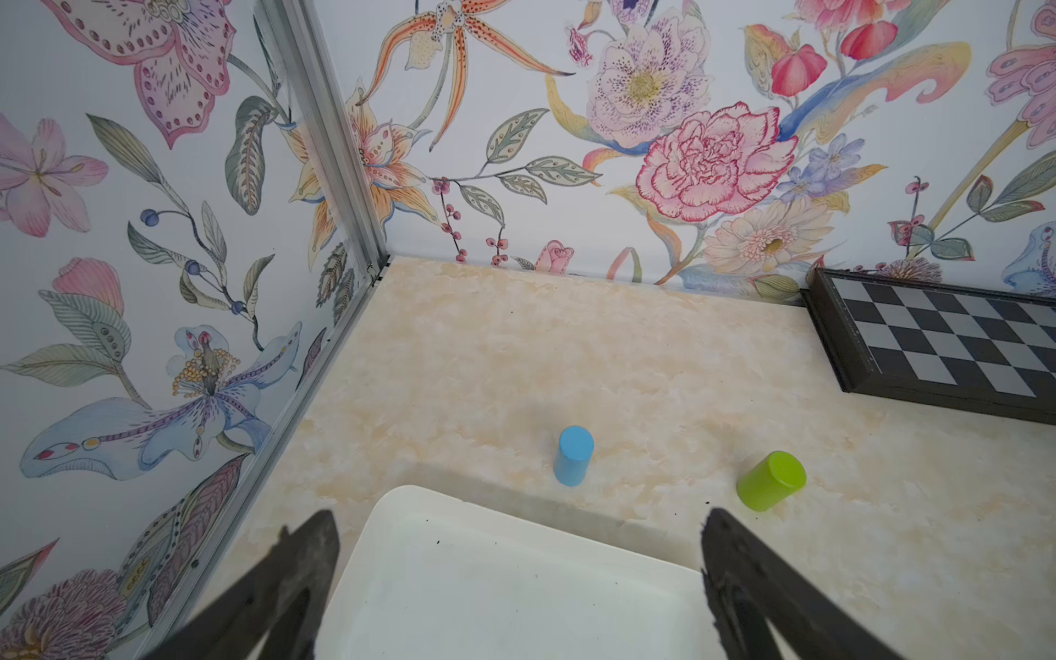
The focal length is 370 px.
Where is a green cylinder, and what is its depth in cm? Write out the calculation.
Position in the image: (775, 477)
Edge pixels: (741, 498), (799, 462)
Size in the image = sqrt((799 - 741)**2 + (498 - 462)**2) = 68 px
Actual size ~ 5.9 cm
Depth = focal length * actual size / size in the image = 370 * 5.9 / 68 = 32.1 cm
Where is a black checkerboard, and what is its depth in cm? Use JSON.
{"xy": [951, 347], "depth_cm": 40.9}
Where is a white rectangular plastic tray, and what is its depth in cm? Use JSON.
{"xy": [467, 583], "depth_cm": 29.4}
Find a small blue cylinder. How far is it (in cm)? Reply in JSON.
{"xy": [577, 441], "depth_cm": 31.2}
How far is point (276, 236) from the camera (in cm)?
40.3
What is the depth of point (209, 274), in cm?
33.1
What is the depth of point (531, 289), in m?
0.51
